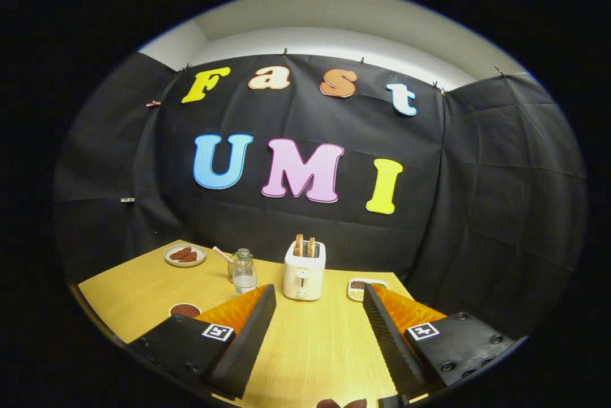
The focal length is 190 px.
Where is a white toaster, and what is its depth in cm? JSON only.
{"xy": [302, 268], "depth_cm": 50.3}
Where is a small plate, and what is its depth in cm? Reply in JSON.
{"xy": [179, 247], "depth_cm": 69.3}
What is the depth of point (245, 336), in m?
0.066
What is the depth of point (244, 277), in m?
0.390
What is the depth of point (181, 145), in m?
0.749
